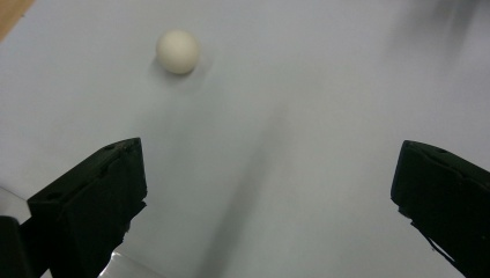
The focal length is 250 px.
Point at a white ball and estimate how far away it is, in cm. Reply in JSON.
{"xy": [177, 45], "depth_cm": 22.0}
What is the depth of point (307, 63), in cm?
25.6
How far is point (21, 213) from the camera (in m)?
0.22
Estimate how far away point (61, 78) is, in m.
0.25
